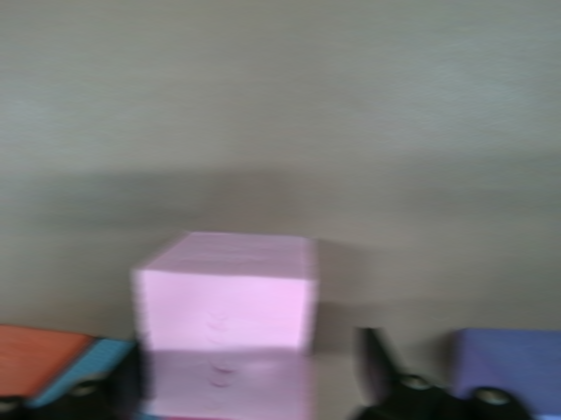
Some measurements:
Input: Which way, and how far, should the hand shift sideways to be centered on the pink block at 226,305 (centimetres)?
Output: left 1.0
